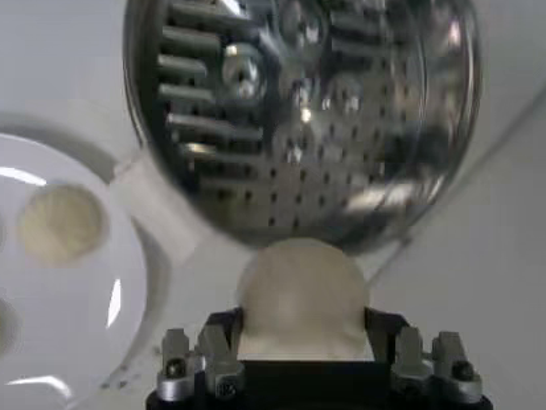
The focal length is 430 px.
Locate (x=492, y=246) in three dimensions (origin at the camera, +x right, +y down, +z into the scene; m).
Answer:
(0.339, 0.064, 0.655)

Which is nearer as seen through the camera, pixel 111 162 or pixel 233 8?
pixel 233 8

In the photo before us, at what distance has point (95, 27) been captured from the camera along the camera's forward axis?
0.477m

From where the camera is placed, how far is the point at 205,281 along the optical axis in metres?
0.540

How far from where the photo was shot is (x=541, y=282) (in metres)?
0.692

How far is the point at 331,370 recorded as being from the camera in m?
0.157

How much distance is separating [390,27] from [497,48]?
1.040 feet

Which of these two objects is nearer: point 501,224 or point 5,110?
point 5,110

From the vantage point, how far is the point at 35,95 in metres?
0.466

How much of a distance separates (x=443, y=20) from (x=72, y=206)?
1.348 ft

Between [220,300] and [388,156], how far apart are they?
0.275m

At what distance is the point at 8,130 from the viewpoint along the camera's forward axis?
46.2 centimetres

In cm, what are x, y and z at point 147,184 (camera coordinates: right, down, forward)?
(-14.6, -2.3, 50.8)

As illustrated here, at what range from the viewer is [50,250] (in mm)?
478

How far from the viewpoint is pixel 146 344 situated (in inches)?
20.73

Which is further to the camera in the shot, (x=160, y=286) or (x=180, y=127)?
(x=160, y=286)

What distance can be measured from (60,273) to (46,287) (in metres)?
0.021
